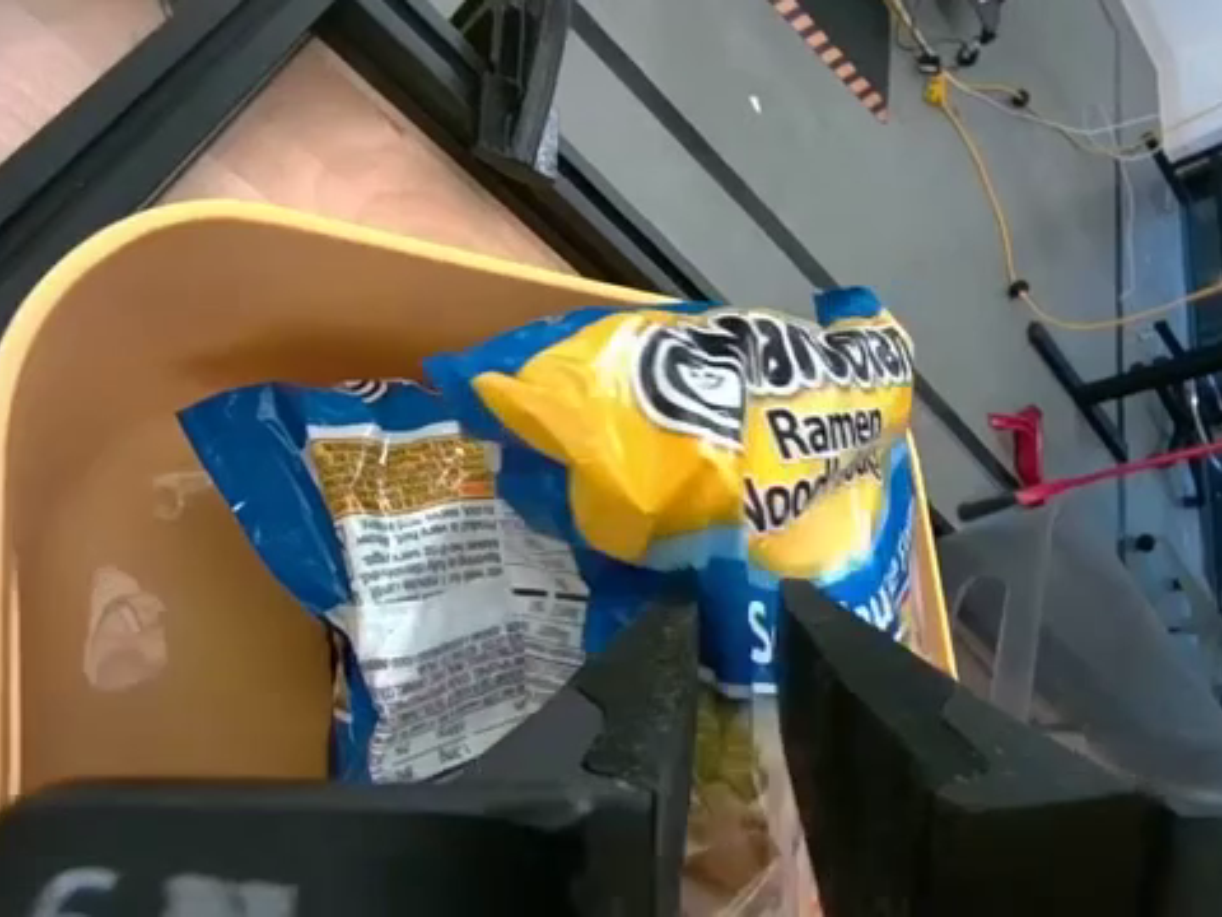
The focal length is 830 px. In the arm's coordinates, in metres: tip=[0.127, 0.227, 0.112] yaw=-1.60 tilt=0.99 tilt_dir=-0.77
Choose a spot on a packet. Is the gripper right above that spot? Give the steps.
Packet: at (693, 421)
Where the gripper would land: (337, 663)
Offset right in the image ≈ -0.013 m, ignoring height (the point only appears right of the landing spot because of the viewpoint)
Offset up in the image ≈ 0.023 m
Image right, in the arm's axes = (cos(yaw), sin(yaw)) = (cos(-1.60), sin(-1.60)) = (-0.029, -1.000)
Image up, in the arm's axes = (-sin(yaw), cos(yaw)) = (1.000, -0.029)
Move = offset right × image right + offset up × image up = -0.013 × (-0.029, -1.000) + 0.023 × (1.000, -0.029) = (0.023, 0.012) m
New position = tip + move = (0.127, 0.227) + (0.023, 0.012) = (0.150, 0.239) m
Length of the move = √(0.023² + 0.012²) = 0.026 m
Lined up (within 0.02 m)? 0.026 ≥ 0.02, so no
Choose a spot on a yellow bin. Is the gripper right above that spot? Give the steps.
Yellow bin: at (146, 648)
Where the gripper would land: (337, 663)
Offset right in the image ≈ -0.040 m
Offset up in the image ≈ 0.001 m
Image right, in the arm's axes = (cos(yaw), sin(yaw)) = (cos(-1.60), sin(-1.60)) = (-0.029, -1.000)
Image up, in the arm's axes = (-sin(yaw), cos(yaw)) = (1.000, -0.029)
Move = offset right × image right + offset up × image up = -0.040 × (-0.029, -1.000) + 0.001 × (1.000, -0.029) = (0.002, 0.040) m
New position = tip + move = (0.127, 0.227) + (0.002, 0.040) = (0.129, 0.267) m
Length of the move = √(0.002² + 0.040²) = 0.040 m
Lined up (within 0.02 m)? 0.040 ≥ 0.02, so no
